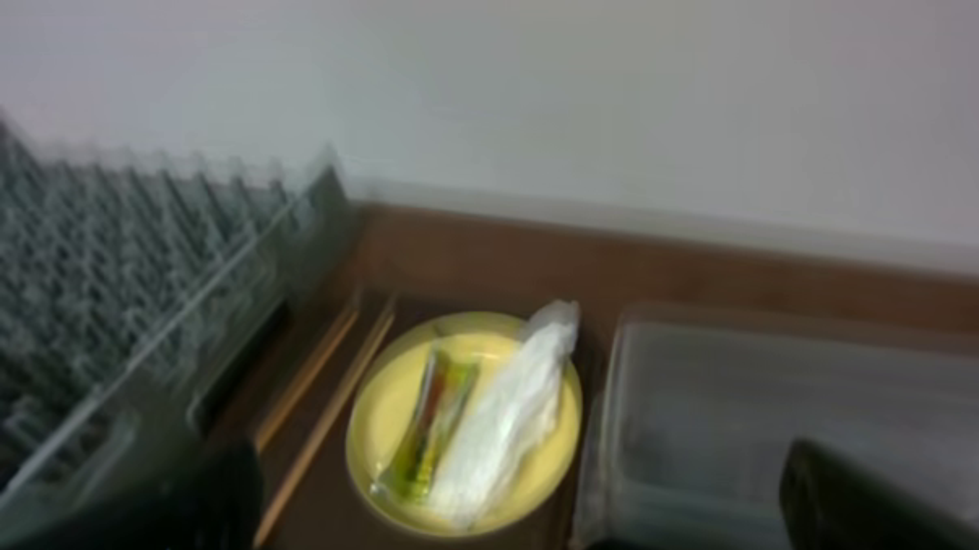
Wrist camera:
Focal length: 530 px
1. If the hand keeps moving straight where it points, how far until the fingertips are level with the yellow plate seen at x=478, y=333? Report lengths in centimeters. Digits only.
36.7
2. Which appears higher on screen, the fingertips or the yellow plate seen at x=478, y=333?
the yellow plate seen at x=478, y=333
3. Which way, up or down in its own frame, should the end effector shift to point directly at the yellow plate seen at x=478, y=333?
down
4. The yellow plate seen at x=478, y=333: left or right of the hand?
left
